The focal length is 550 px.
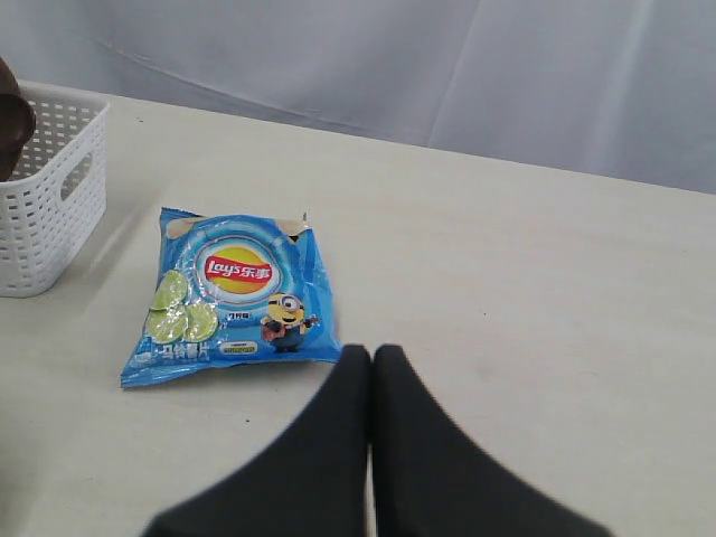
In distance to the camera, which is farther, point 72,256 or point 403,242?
point 403,242

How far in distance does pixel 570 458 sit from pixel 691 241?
36.0 centimetres

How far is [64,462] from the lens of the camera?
289mm

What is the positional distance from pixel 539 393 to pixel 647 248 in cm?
26.5

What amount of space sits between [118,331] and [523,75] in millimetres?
664

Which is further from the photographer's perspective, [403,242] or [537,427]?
[403,242]

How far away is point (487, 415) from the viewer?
35.9 centimetres

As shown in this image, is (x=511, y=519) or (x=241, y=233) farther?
(x=241, y=233)

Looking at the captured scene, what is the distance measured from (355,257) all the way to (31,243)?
0.781 feet

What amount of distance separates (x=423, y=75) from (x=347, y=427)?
2.588ft

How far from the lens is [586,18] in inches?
29.76

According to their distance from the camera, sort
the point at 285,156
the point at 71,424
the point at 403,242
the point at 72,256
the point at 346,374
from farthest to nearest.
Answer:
the point at 285,156
the point at 403,242
the point at 72,256
the point at 71,424
the point at 346,374

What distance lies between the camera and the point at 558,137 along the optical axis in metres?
0.842

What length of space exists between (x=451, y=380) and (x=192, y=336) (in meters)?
0.174

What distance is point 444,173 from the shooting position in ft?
2.070

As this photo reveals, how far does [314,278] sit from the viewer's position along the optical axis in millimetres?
395

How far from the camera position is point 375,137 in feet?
2.831

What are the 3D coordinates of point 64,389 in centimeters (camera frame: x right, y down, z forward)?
(-17.1, 8.4, 32.6)

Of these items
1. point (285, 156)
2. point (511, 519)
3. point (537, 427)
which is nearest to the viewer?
point (511, 519)

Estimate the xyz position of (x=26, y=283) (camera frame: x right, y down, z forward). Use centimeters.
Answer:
(-22.1, 2.5, 37.3)

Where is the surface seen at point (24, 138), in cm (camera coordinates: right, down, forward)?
(-22.6, -7.4, 37.8)

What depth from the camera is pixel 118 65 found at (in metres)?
0.837

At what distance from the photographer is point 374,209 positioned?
543 millimetres
